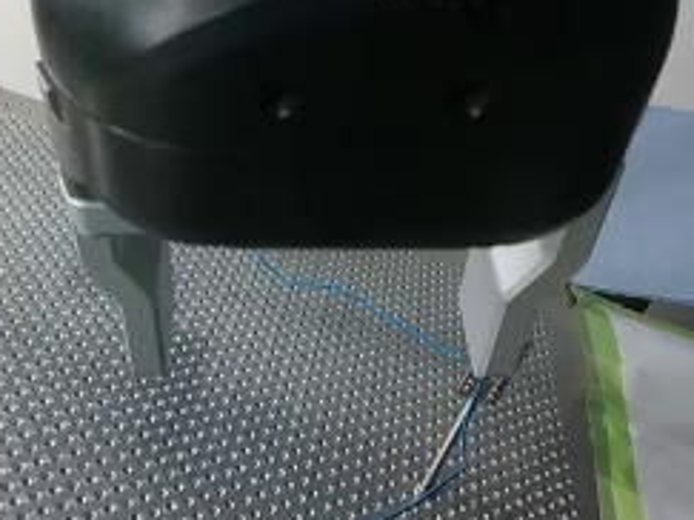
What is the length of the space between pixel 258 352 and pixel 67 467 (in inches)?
9.17

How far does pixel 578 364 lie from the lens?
0.963 meters

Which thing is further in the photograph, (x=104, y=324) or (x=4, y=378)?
(x=104, y=324)

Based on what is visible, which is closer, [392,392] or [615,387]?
[392,392]

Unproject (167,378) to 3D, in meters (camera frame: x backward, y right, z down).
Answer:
(-0.715, -0.151, 0.100)

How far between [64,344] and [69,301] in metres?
0.062

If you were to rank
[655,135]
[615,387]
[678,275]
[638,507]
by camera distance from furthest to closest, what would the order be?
[655,135] > [678,275] > [615,387] > [638,507]

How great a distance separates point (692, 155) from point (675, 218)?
0.187 meters

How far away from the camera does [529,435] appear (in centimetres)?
82.1

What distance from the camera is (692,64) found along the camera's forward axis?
1.629m

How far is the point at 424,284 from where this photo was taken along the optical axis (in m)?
1.004

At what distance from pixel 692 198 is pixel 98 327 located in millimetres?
909

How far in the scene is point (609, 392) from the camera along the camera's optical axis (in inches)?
36.76

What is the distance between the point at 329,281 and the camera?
0.939 m

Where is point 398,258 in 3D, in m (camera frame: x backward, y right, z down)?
(-1.034, 0.060, -0.001)

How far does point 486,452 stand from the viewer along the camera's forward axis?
0.780 metres

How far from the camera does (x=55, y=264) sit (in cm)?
79.9
